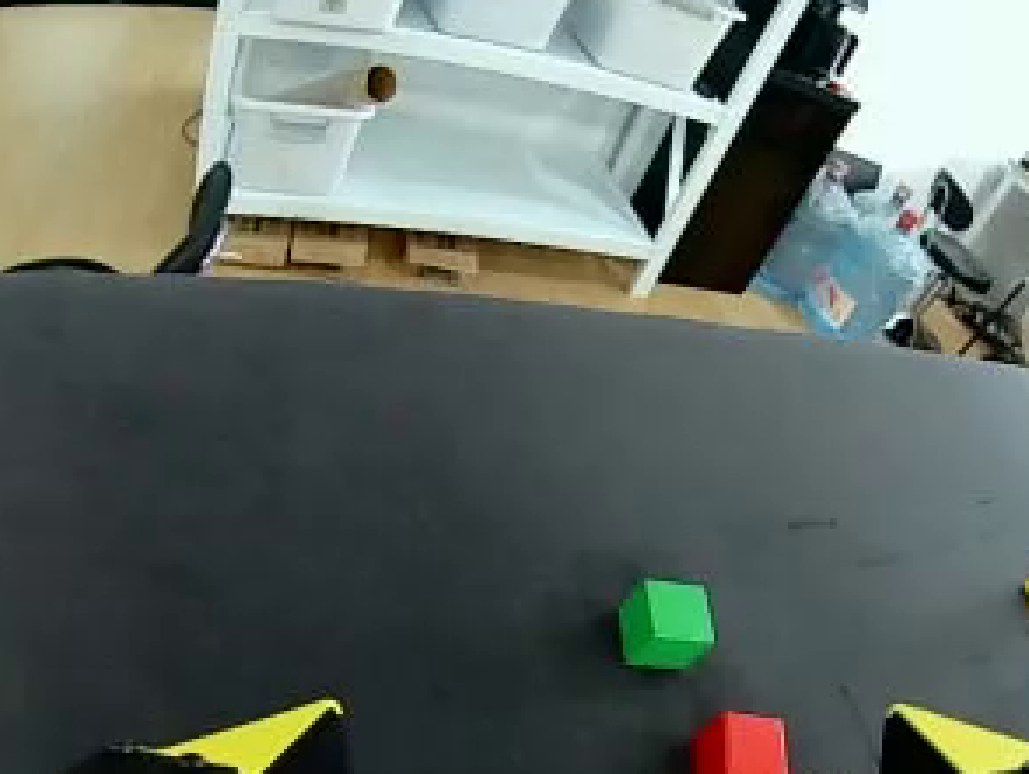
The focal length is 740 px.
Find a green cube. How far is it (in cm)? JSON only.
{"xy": [666, 632], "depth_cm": 30.8}
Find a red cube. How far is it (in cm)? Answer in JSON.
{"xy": [736, 747], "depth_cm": 28.2}
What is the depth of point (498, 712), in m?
0.28
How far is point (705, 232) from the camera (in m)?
1.98
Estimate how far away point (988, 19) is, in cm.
206.9
